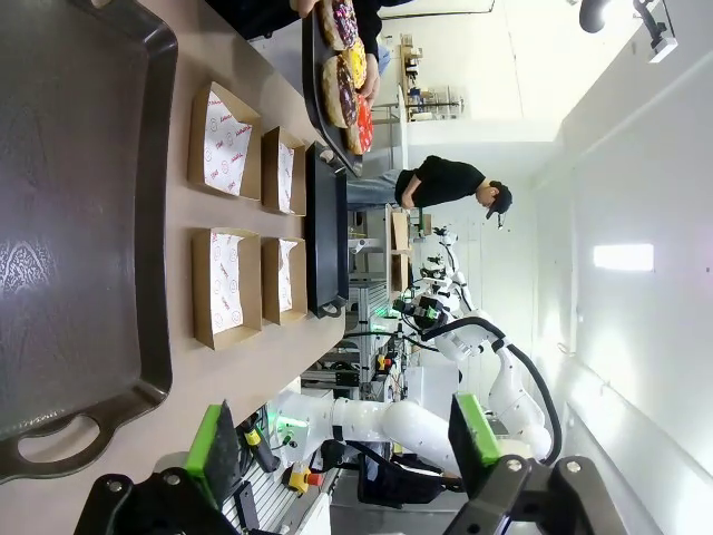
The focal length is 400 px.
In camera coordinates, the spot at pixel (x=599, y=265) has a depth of 3.622 m.
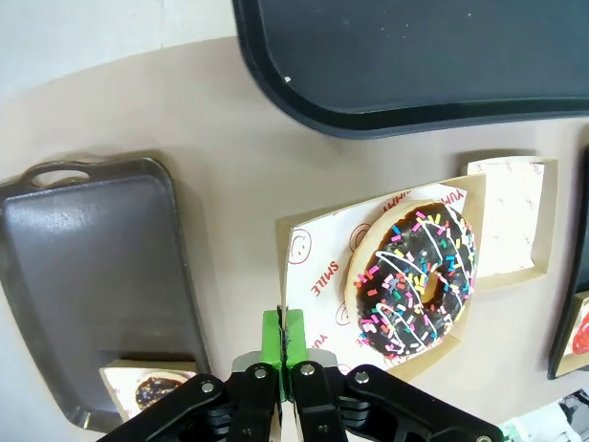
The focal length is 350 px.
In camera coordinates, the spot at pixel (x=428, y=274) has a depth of 0.169 m.
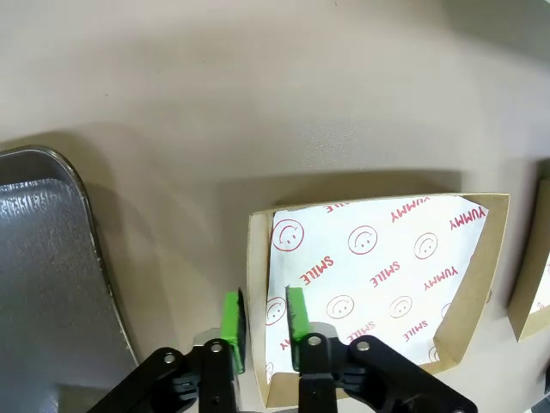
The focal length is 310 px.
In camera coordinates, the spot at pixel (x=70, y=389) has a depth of 0.182 m.
